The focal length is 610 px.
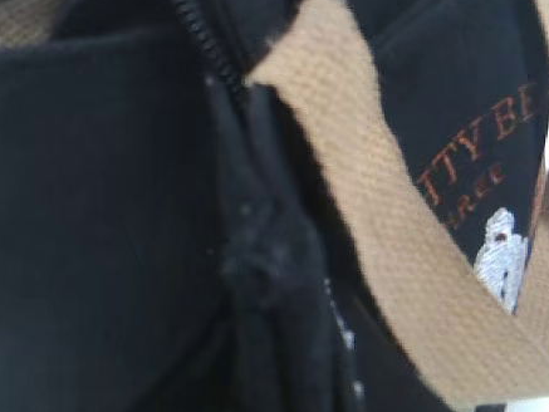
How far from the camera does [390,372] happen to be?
0.278 feet

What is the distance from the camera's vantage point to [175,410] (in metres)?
0.076

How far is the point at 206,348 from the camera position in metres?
0.090

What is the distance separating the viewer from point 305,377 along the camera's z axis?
8.6 cm

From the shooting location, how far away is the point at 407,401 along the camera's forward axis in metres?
0.078

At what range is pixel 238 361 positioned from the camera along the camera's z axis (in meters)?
0.088
